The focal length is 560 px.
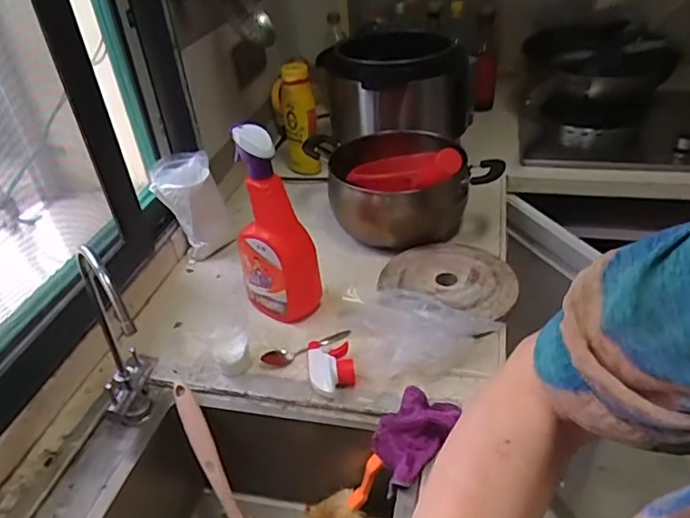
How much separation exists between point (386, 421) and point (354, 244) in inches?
17.13

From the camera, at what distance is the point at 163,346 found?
84.1 cm

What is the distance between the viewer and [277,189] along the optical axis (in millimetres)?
758

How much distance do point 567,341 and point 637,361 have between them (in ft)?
0.123

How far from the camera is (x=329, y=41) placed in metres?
1.617

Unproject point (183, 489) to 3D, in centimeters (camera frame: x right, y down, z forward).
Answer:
(-23.3, 33.3, 80.3)

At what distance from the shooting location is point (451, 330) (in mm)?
721

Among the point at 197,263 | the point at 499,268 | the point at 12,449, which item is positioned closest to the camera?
the point at 12,449

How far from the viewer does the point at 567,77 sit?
133.7 centimetres

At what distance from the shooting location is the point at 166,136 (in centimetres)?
99.9

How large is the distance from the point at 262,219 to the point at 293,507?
16.05 inches

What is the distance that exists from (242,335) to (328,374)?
130 mm

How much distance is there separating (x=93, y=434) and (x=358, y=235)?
53.6cm

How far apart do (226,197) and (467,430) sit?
0.942m

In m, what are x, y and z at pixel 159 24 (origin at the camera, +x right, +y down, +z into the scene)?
(-0.312, -0.393, 0.934)

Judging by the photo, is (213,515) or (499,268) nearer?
(213,515)

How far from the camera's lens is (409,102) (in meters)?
1.190

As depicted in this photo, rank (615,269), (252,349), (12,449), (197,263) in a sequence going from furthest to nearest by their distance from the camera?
(197,263), (252,349), (12,449), (615,269)

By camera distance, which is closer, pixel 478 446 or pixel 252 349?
pixel 478 446

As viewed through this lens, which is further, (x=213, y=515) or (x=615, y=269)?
(x=213, y=515)

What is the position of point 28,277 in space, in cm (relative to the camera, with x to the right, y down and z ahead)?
(-66.6, 3.9, 116.9)

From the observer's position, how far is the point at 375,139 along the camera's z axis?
3.681 ft

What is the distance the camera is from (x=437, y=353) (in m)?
0.708
